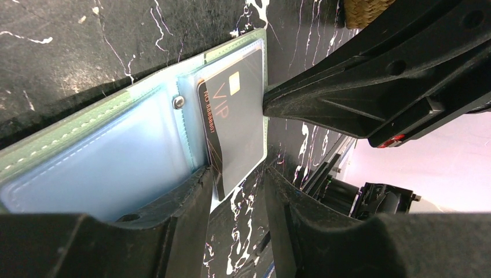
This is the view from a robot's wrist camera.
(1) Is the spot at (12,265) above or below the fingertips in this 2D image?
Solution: Below.
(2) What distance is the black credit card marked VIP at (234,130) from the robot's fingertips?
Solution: 1 in.
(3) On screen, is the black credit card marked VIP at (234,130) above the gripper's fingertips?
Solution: Yes.
